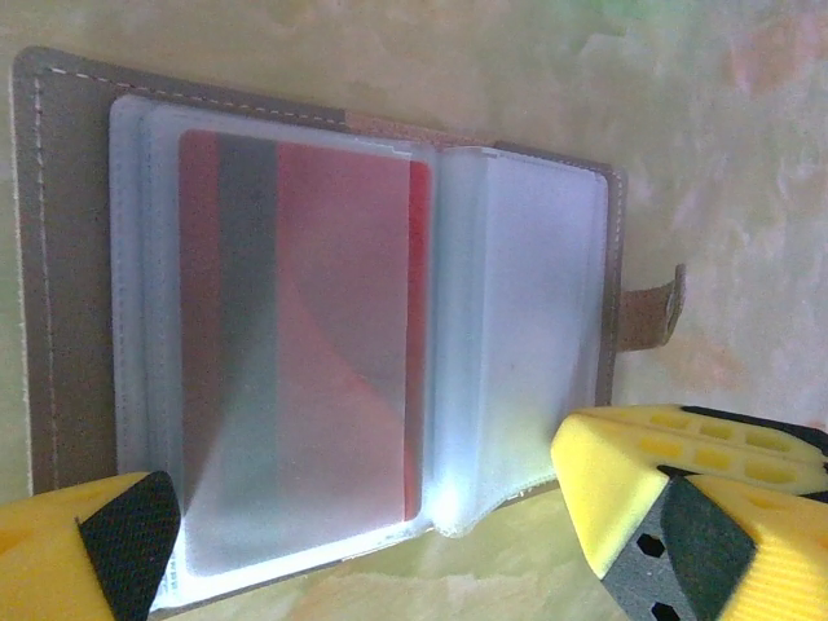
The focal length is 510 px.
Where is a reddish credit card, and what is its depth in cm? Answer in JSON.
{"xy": [305, 238], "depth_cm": 10.4}
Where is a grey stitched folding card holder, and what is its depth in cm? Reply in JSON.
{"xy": [119, 145], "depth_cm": 8.6}
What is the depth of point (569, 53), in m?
0.158
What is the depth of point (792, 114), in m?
0.249
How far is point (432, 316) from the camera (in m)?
0.124
